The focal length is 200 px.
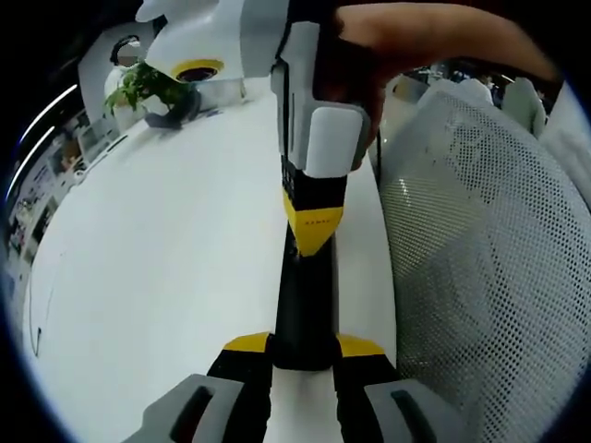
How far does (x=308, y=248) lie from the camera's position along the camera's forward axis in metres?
0.12

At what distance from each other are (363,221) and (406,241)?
46 millimetres

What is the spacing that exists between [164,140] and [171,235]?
34.8cm

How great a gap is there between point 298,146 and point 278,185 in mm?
151

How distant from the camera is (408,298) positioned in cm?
13.5

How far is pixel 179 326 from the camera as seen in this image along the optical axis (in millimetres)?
124

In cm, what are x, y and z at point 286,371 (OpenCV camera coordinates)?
(-1.3, 9.1, 10.8)

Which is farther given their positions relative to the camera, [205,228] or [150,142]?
[150,142]

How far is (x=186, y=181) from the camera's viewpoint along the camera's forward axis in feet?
0.76

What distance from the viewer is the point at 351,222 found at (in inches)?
7.19

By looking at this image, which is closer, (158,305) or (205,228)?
(158,305)

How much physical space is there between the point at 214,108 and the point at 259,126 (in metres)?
0.28

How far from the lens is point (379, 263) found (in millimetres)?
156

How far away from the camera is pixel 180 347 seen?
0.371ft

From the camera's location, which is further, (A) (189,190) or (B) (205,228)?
(A) (189,190)

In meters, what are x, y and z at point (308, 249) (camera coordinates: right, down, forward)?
(0.002, 0.009, 0.124)

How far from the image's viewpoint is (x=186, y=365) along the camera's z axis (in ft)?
0.34

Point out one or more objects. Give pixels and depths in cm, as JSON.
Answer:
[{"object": "white bench", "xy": [166, 268], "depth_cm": 15.4}, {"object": "remote", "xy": [305, 305], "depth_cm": 12.4}]
